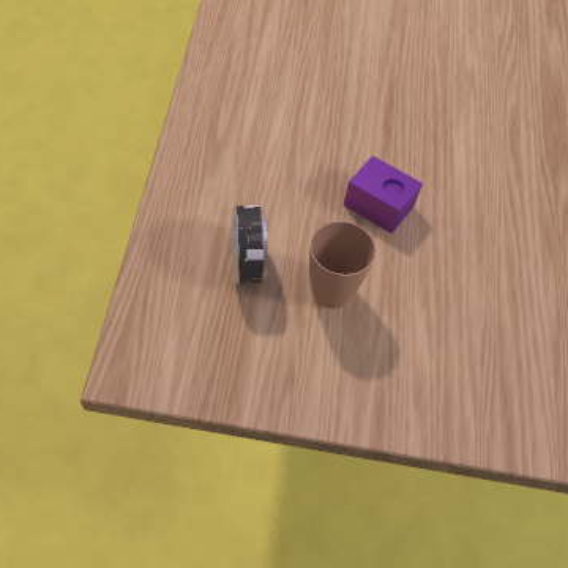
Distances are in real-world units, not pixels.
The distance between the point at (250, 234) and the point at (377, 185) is 17.9cm.
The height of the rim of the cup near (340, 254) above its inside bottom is 8.5cm.
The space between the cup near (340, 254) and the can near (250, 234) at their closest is 4.2cm.
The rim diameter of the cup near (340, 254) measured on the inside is 6.3cm.
